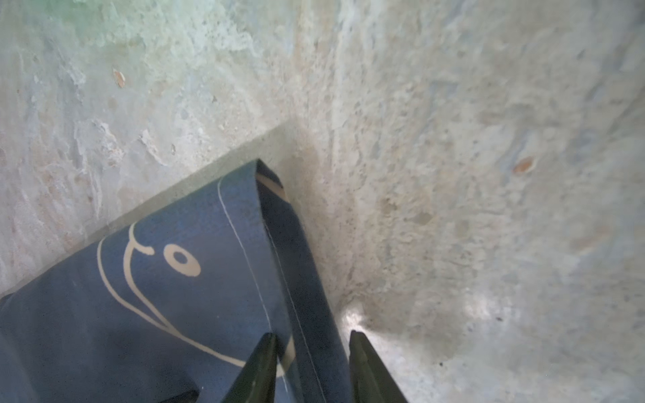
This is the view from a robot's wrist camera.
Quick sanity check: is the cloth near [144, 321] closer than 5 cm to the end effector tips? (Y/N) N
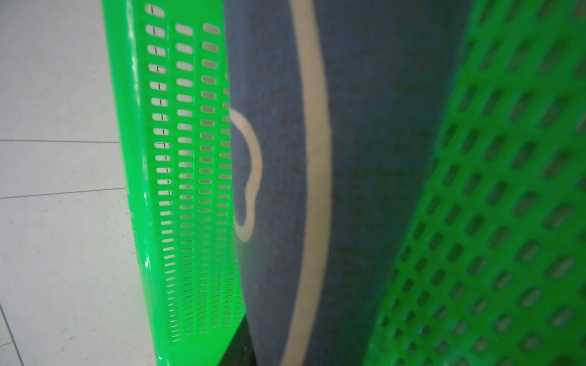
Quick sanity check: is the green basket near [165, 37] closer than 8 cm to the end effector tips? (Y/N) N
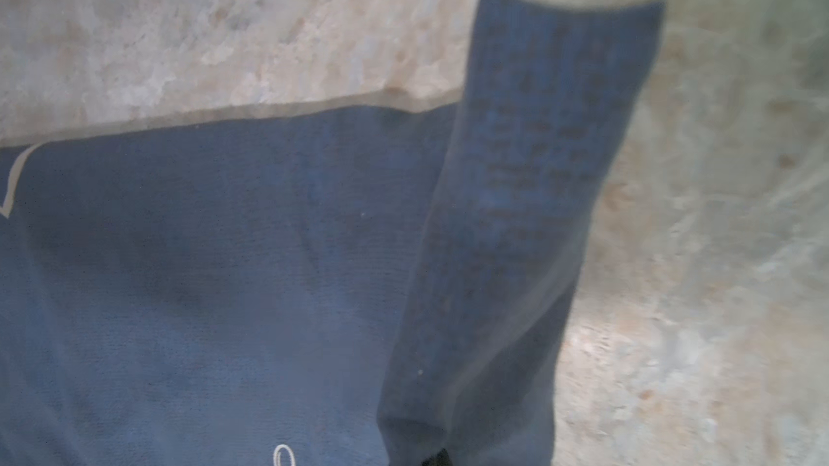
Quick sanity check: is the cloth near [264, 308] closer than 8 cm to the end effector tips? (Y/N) N
